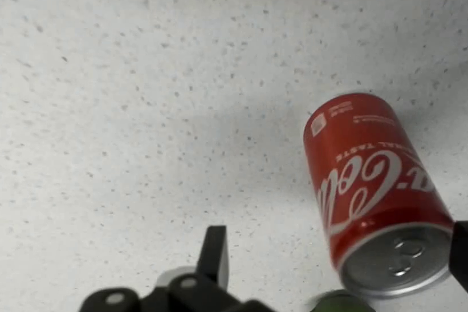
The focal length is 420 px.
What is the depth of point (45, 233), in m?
0.30
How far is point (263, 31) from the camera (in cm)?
21.0
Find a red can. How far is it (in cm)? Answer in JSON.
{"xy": [371, 168], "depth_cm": 18.4}
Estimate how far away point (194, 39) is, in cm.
21.0
